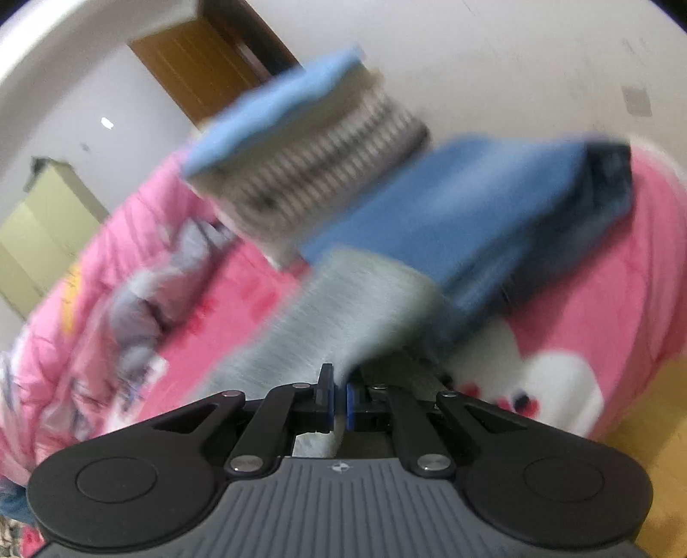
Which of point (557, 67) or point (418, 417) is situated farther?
point (557, 67)

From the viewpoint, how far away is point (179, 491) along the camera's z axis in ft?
0.15

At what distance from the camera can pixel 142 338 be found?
1.837 feet

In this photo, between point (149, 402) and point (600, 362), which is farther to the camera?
point (149, 402)

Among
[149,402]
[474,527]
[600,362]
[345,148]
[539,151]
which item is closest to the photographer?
[474,527]

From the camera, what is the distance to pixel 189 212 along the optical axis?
2.240 ft

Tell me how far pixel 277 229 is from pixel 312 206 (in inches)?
1.71

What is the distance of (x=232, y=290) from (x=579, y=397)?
1.673ft

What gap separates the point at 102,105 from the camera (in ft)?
5.69

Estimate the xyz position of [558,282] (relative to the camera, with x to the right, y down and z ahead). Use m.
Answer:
(0.139, -0.007, 0.171)

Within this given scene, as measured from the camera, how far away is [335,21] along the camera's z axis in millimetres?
1122

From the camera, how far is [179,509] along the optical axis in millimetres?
41

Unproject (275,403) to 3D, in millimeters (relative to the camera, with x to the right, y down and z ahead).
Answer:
(-19, 31, 87)

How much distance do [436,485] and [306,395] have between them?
56 mm

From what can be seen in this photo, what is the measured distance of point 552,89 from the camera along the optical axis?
2.310ft

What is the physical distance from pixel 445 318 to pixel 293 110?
0.26 m

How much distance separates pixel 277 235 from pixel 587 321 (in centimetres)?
28.3

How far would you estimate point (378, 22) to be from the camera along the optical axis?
0.98 metres

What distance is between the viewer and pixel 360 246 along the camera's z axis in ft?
0.77

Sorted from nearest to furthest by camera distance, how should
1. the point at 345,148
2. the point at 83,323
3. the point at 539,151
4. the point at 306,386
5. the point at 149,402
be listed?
the point at 306,386 < the point at 539,151 < the point at 345,148 < the point at 149,402 < the point at 83,323

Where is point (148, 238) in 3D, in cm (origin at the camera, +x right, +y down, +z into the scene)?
(-44.3, -12.6, 63.6)

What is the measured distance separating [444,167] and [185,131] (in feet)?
8.37

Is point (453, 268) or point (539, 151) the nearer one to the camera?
point (453, 268)
